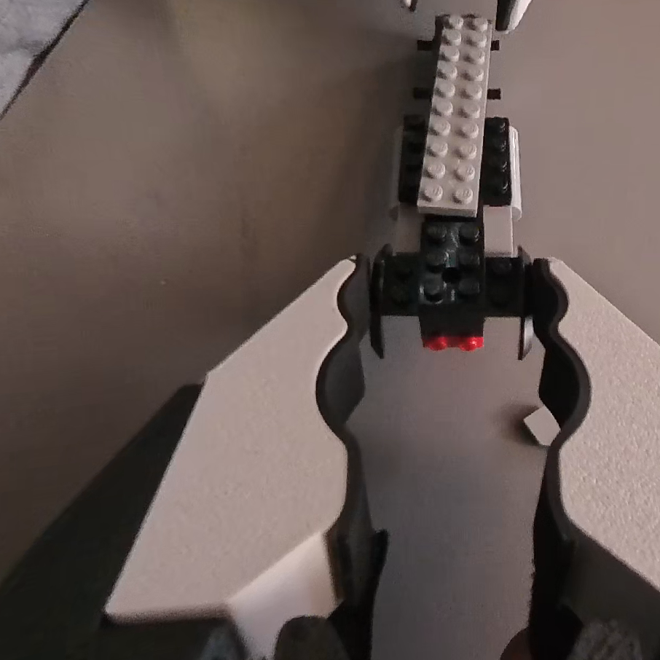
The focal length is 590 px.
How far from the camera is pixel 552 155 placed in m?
0.187

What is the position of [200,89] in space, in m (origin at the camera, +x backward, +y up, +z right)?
(-0.212, 0.082, -0.040)

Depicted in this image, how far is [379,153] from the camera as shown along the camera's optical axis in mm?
195

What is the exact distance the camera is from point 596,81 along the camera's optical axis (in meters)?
0.196

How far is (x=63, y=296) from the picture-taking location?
0.188 m

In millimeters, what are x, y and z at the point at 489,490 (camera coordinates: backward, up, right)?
(-152, -43, 44)

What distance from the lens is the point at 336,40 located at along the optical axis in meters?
0.214

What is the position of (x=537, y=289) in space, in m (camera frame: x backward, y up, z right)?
(-0.127, 0.009, 0.048)

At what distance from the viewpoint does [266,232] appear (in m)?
0.188

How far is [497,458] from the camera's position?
0.506 feet

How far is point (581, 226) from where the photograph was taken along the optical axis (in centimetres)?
17.6

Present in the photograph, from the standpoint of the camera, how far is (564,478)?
7.4cm
